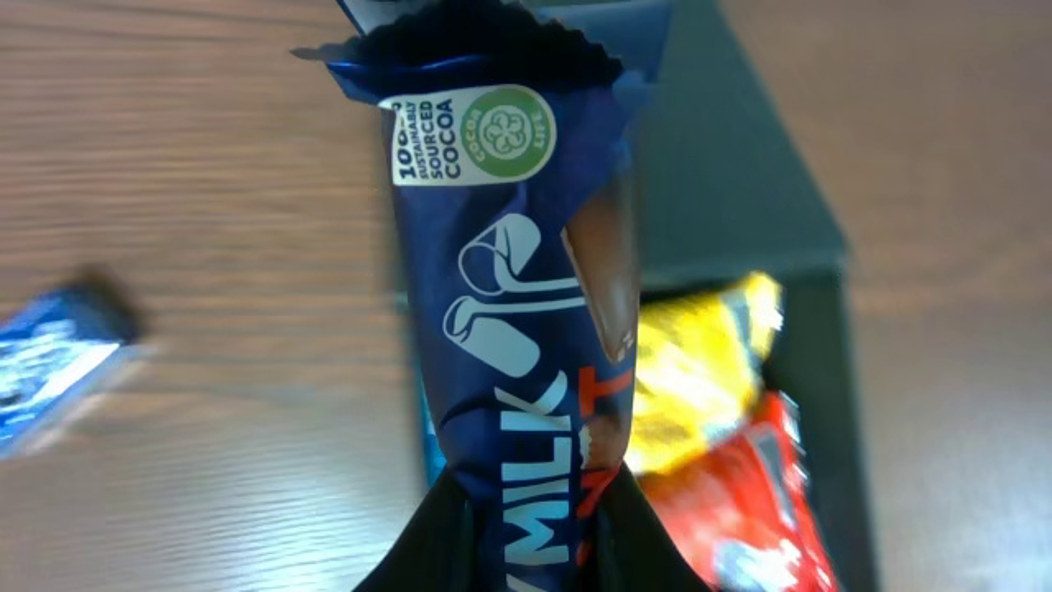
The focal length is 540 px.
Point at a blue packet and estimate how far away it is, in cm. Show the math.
Pixel: (68, 337)
Edges: (13, 318), (78, 396)
Apparent span = sqrt((78 - 13)^2 + (396 - 318)^2) = 102 px
Actual span ≈ 4.5 cm
Depth = focal length * actual span / apparent span = 540 * 4.5 / 102 = 23.8 cm
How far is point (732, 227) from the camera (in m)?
0.232
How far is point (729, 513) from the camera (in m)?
0.237
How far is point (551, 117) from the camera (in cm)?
6.0
